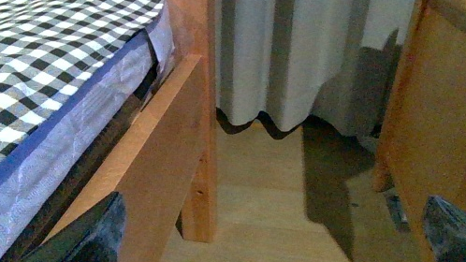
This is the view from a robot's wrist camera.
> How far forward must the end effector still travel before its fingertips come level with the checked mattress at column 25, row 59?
0.170 metres
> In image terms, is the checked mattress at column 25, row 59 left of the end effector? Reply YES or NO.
YES
